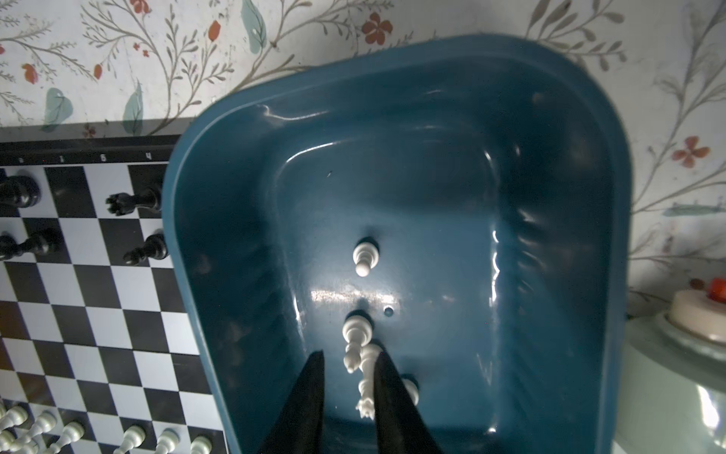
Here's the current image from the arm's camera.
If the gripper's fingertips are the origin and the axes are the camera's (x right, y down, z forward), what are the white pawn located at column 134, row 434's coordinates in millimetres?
(-174, 112, 112)
